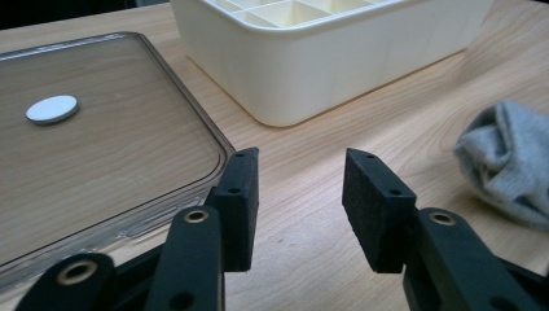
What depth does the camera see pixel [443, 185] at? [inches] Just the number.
6.9
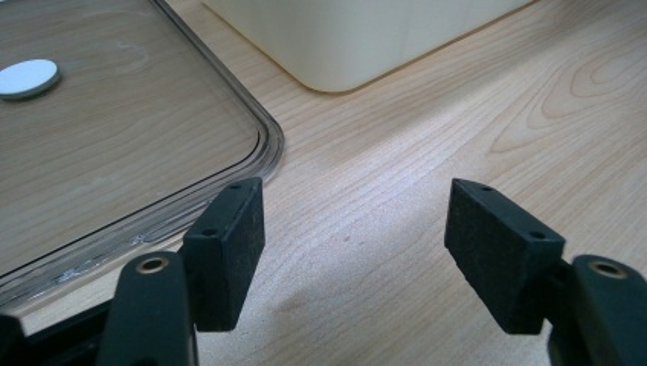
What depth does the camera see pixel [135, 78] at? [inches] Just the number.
8.0
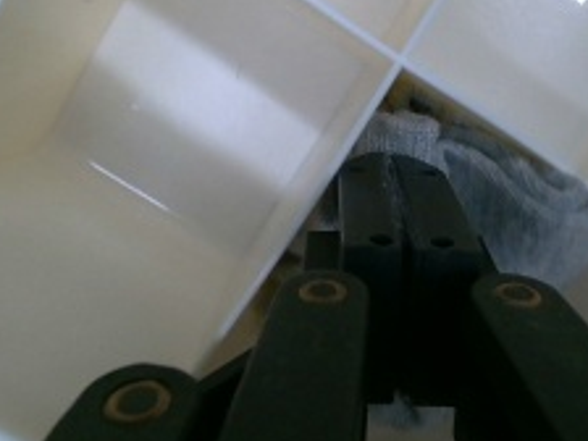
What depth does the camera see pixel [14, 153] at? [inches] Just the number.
5.1
